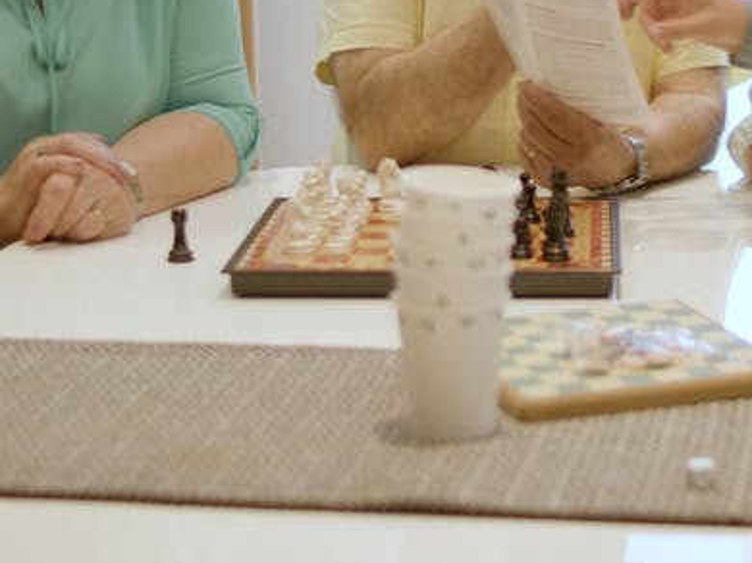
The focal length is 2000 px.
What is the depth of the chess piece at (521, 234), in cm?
200.0
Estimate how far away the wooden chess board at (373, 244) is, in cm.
194.9
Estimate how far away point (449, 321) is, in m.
1.440
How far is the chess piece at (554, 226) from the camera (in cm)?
202.1
